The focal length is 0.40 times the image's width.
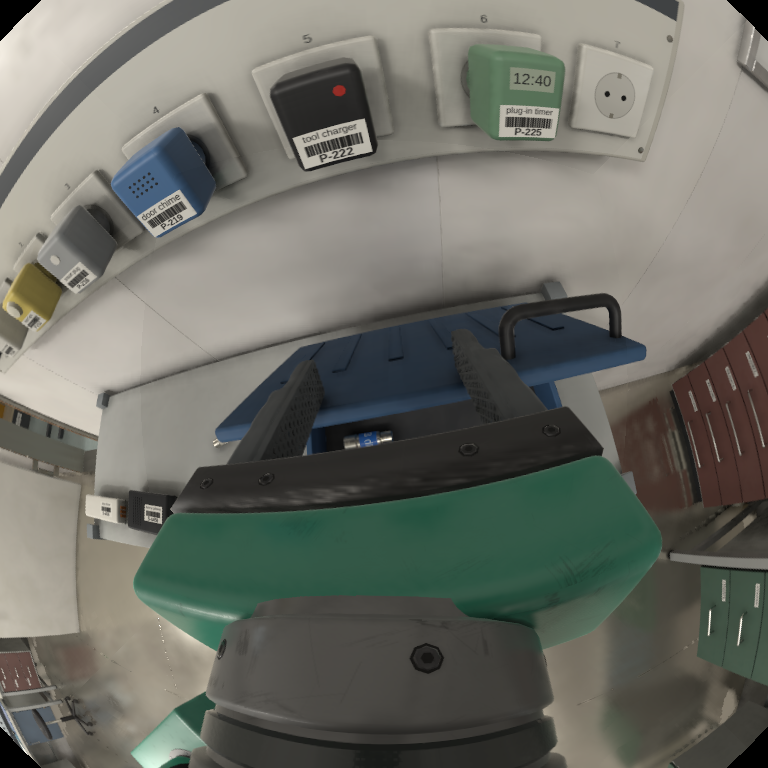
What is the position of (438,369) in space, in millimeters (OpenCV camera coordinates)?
(35, -9, 196)

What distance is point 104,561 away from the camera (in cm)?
116.9

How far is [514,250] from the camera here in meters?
0.37

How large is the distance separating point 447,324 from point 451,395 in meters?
0.17

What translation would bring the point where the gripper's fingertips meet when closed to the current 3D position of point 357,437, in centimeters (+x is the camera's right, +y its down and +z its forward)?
(-3.3, 7.8, 19.2)

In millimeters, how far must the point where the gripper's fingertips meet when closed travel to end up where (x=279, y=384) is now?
106

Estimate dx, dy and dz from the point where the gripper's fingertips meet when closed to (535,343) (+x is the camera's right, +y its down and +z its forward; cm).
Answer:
(10.8, -1.6, 1.7)

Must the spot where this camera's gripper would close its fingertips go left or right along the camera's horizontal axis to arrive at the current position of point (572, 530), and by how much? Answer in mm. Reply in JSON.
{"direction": "right", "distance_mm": 30}

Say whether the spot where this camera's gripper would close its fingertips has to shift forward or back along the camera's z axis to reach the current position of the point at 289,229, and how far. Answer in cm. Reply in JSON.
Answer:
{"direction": "forward", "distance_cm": 11.8}

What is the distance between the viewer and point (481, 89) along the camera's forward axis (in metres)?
0.10

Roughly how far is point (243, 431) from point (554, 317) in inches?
10.99

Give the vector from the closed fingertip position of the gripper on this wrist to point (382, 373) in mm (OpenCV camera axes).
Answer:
(-2, 5, 28)

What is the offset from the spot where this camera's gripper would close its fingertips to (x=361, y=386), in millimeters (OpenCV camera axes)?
(-15, 14, 13)

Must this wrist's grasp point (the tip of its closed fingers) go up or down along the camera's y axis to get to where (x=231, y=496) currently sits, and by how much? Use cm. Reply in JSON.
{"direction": "down", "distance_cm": 4.1}

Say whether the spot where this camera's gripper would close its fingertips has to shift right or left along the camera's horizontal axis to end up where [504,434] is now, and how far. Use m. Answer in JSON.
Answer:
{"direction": "right", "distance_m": 0.028}

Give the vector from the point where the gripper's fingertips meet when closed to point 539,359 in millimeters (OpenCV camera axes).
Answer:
(95, -2, -12)

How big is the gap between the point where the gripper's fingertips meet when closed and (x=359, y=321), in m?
0.32

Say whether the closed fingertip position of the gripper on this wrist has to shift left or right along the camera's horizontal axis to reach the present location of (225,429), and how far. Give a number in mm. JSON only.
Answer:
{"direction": "left", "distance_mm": 104}

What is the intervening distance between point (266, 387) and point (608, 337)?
27.0 centimetres

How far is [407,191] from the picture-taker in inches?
11.04
